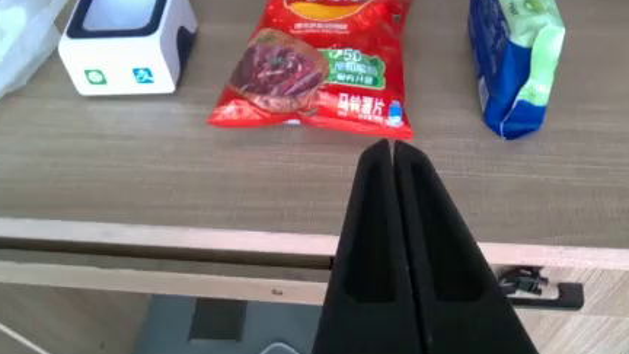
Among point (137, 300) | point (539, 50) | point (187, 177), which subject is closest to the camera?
point (539, 50)

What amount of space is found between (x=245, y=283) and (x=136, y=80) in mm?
220

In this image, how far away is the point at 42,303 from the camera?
2.664ft

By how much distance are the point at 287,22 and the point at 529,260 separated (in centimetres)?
28.6

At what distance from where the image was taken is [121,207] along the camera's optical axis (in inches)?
15.76

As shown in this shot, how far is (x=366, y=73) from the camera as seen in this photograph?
15.47 inches

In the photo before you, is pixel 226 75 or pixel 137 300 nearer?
pixel 226 75

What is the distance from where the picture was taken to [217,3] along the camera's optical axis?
1.887ft

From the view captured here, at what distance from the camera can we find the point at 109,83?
469 millimetres

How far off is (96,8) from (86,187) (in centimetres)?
17.8

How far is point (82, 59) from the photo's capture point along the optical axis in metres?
0.453

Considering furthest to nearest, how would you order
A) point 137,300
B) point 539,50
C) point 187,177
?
point 137,300, point 187,177, point 539,50

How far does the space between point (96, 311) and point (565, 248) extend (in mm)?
890

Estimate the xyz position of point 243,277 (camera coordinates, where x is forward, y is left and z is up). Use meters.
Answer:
(0.471, 0.068, -0.098)

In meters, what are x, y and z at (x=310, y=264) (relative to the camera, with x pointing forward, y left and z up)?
(0.434, 0.003, -0.079)

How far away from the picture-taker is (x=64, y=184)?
0.422m

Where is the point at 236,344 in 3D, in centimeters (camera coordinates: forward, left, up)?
(110.8, 17.7, -38.5)

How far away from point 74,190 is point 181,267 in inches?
4.80

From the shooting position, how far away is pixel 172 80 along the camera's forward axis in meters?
0.464

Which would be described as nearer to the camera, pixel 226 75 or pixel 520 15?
pixel 520 15

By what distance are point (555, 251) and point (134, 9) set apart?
1.401 ft

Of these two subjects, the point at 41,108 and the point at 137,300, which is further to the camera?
the point at 137,300

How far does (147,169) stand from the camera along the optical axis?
0.423m
